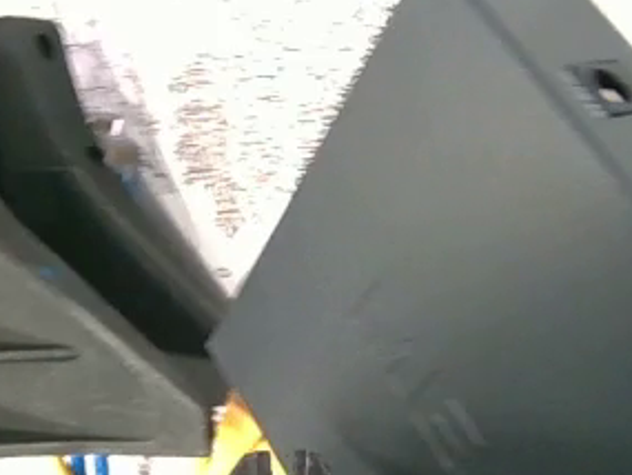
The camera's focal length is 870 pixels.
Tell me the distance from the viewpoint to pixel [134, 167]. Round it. 0.26 metres
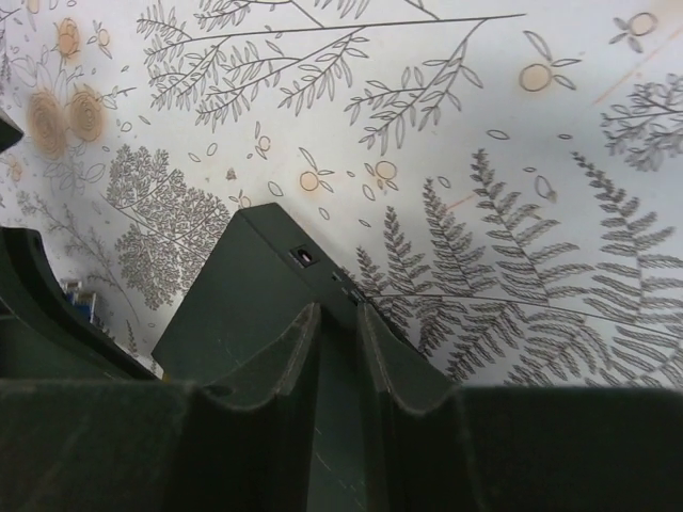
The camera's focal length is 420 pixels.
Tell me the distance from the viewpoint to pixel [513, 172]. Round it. 0.13 metres
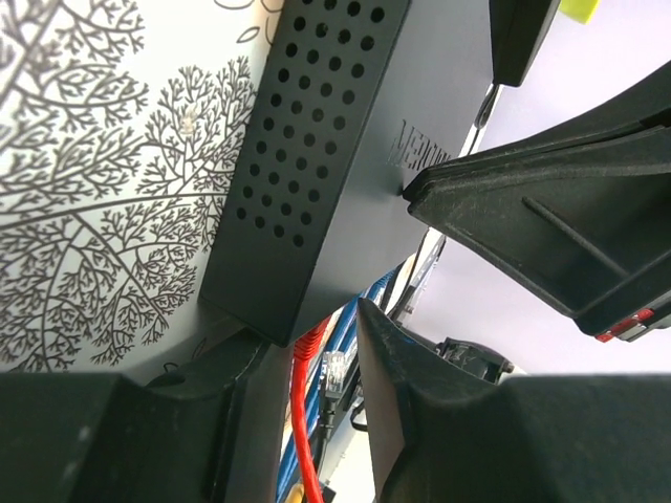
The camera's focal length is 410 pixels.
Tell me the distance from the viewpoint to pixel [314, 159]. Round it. 0.08 metres
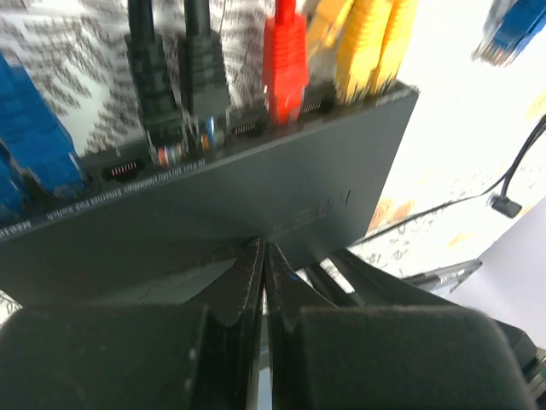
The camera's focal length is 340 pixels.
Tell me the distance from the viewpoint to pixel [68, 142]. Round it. 0.09 metres
